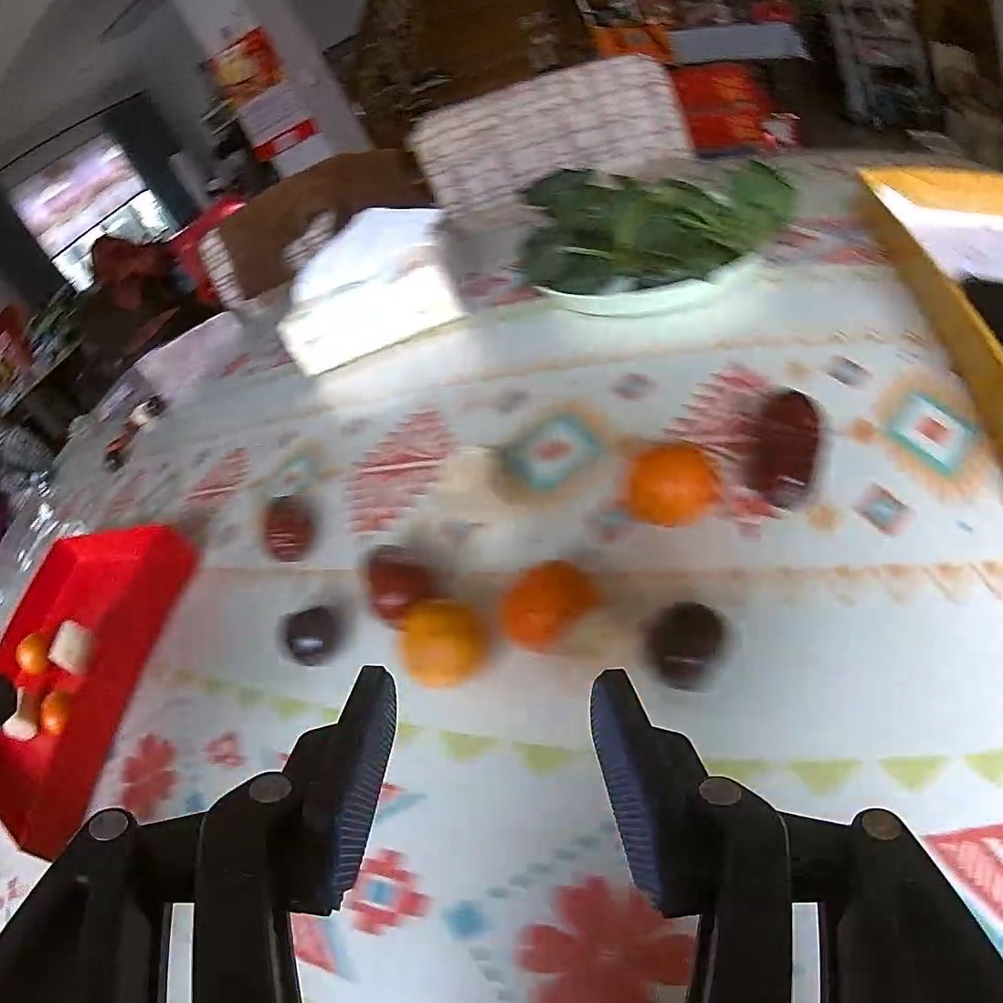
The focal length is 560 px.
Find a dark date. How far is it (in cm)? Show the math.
Position in the image: (685, 641)
Endpoints: (661, 683), (706, 605)
Size in the image = √((706 − 661)² + (683 − 605)²) = 90 px
True size ≈ 2.9 cm
Distance from the camera = focal length × true size ÷ size in the image = 560 × 2.9 ÷ 90 = 18.0 cm
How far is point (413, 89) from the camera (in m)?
2.79
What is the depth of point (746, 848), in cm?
6.1
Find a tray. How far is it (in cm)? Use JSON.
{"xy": [104, 582], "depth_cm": 39.2}
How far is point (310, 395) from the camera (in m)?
0.43
